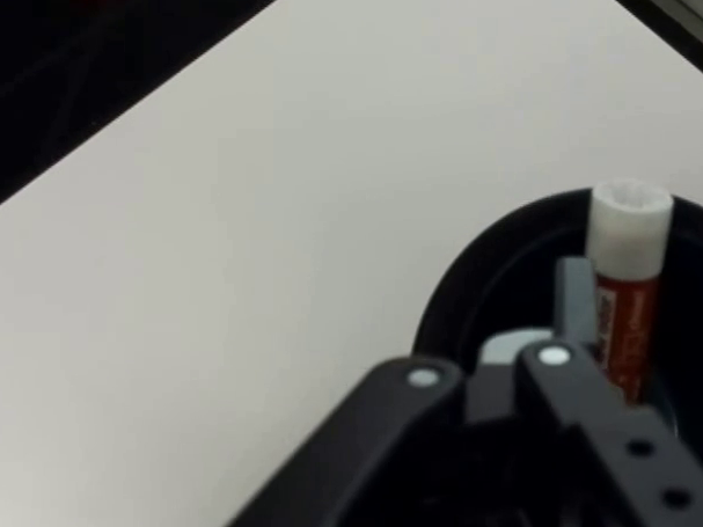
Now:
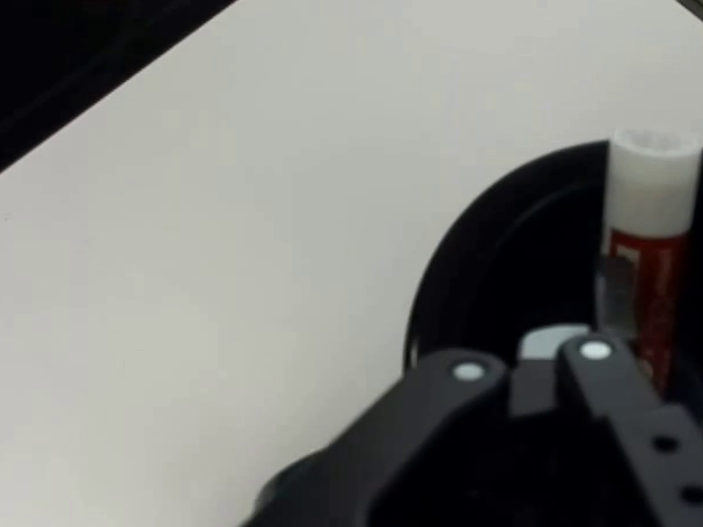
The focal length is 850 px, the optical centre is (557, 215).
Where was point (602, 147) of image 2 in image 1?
[585, 197]
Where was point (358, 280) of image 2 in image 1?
[354, 299]
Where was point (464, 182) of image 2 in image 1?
[454, 207]
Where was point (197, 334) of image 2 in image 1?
[205, 349]
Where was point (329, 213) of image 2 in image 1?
[327, 235]
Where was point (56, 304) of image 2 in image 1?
[73, 320]
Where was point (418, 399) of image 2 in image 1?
on the gripper
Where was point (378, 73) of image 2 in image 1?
[373, 101]
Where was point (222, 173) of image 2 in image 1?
[227, 196]
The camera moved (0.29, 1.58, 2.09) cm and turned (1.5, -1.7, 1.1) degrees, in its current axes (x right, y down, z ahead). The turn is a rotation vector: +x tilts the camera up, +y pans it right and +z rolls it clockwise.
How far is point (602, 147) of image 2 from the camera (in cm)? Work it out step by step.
Match in image 1: (585, 197)
Lens distortion: small
Corrected for the turn = (585, 197) rotated by (-1.5, 1.7, -1.1) degrees = (610, 218)
Parallax in y = 218 - 147 = 71 px
Pixels from centre = 218 - 215 = 3 px
Depth = (focal length * move down - pixels from centre * move ahead) / parallax = (850 * 1.58 - 3 * 2.09) / 71 = (1343 - 6.27) / 71 = 1336.73 / 71 = 18.8 cm
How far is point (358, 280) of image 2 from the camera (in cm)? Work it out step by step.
Match in image 1: (354, 299)
Lens distortion: small
Corrected for the turn = (354, 299) rotated by (-1.5, 1.7, -1.1) degrees = (382, 325)
Parallax in y = 325 - 280 = 45 px
Pixels from centre = 325 - 215 = 110 px
Depth = (focal length * move down - pixels from centre * move ahead) / parallax = (850 * 1.58 - 110 * 2.09) / 45 = (1343 - 229.9) / 45 = 1113.1 / 45 = 24.7 cm
